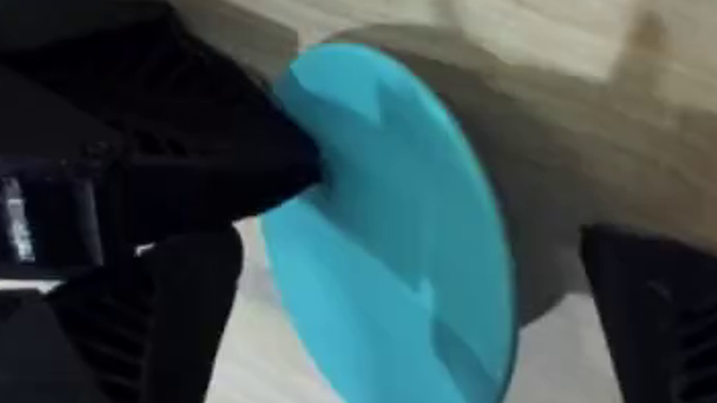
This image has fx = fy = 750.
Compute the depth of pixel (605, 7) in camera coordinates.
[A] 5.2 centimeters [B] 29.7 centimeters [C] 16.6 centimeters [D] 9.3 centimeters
C
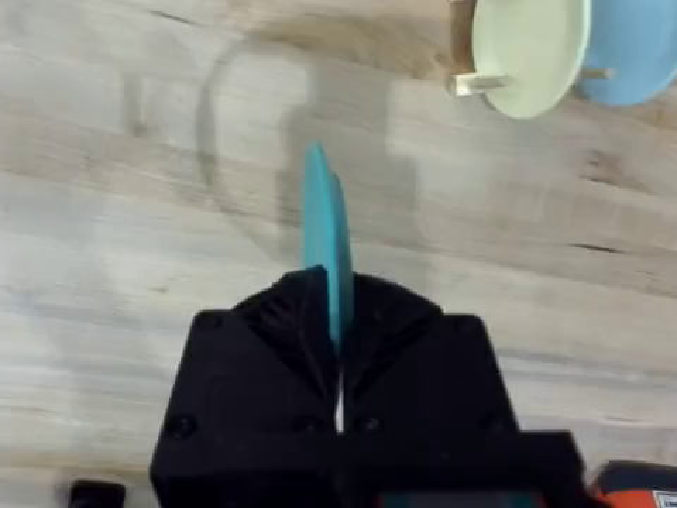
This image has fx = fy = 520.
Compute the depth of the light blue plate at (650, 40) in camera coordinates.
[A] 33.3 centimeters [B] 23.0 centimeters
A
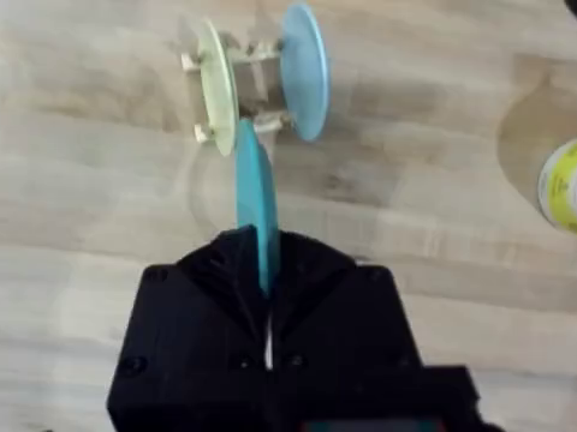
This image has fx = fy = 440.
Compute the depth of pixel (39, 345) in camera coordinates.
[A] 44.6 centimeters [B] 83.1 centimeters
A
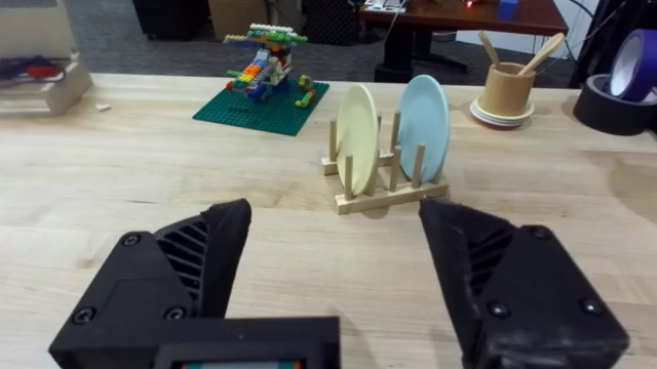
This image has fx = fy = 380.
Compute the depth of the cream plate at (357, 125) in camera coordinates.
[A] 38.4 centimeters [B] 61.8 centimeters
A
